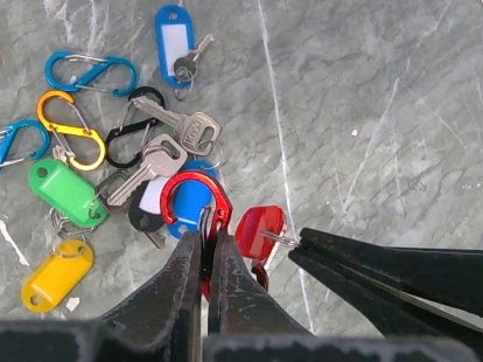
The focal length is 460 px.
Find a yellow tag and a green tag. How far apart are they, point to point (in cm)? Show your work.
Yellow tag: at (55, 275), depth: about 26.3 cm
Green tag: at (68, 193), depth: about 26.0 cm
Difference across the image: about 4.8 cm
Depth difference = 26.3 - 26.0 = 0.3 cm
Distance = sqrt(difference across the image^2 + depth difference^2) = sqrt(4.8^2 + 0.3^2) = 4.8 cm
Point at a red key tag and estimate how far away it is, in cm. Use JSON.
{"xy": [257, 230], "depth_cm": 17.3}
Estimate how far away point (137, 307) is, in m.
0.088
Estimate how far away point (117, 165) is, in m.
0.263
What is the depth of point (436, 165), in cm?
30.3
